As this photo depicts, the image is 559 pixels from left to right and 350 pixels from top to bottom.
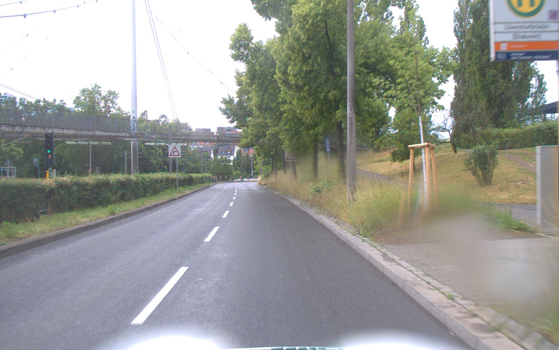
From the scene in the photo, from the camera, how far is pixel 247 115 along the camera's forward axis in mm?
45336

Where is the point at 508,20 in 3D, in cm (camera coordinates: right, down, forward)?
(234, -151, 492)

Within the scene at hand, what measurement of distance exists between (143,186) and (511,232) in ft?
72.0

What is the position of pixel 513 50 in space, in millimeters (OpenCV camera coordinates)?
(2382, -1199, 4883)

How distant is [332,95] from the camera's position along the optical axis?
57.4 feet

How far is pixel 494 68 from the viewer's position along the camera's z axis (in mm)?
46818

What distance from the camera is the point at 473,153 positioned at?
74.2 feet

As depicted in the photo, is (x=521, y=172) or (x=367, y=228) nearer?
(x=367, y=228)

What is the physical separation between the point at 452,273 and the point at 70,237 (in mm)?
8503

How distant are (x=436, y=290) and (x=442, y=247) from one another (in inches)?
121

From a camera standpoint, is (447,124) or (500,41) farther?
(447,124)

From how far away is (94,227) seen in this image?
12.9m

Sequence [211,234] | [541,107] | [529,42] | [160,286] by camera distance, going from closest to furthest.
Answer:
[529,42]
[160,286]
[211,234]
[541,107]

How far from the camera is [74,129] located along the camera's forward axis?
112ft

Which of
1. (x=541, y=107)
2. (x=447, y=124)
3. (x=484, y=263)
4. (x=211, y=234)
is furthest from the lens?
(x=541, y=107)

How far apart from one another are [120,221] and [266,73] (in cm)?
1639

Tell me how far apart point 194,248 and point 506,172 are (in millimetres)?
19716

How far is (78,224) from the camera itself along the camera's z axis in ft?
41.4

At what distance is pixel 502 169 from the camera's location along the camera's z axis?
2513 cm

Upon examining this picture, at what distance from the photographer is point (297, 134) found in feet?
99.6

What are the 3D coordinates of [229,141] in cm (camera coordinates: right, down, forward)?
(-652, -350, 5592)

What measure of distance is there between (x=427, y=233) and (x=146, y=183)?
21.4 m

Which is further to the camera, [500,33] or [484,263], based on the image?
[484,263]
